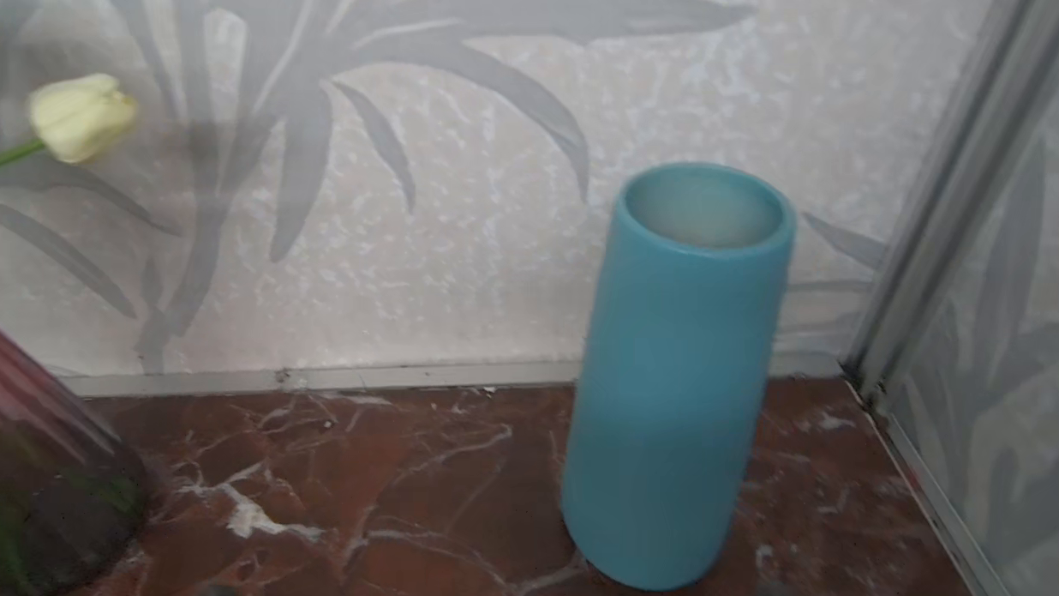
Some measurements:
(1) The teal vase at x=677, y=376 less wide than 0.1 m? Reply YES or NO.
Solution: YES.
(2) What's the depth to the teal vase at x=677, y=376? Roughly is fine.
Solution: 0.25 m.
